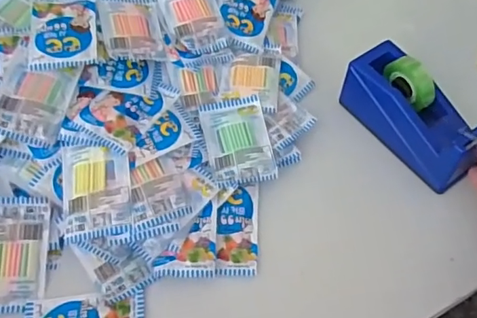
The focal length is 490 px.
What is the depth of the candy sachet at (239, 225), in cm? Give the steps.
Endpoints: (240, 185), (240, 276)
Physical size ≈ 8.6 cm
Size in pixels = 276 − 185 = 91 px
Depth = focal length × physical size ÷ size in pixels = 490 × 8.6 ÷ 91 = 46.3 cm
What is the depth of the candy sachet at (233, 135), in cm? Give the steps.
Endpoints: (226, 99), (244, 184)
Physical size ≈ 8.8 cm
Size in pixels = √((244 − 226)² + (184 − 99)²) = 87 px
Depth = focal length × physical size ÷ size in pixels = 490 × 8.8 ÷ 87 = 49.6 cm
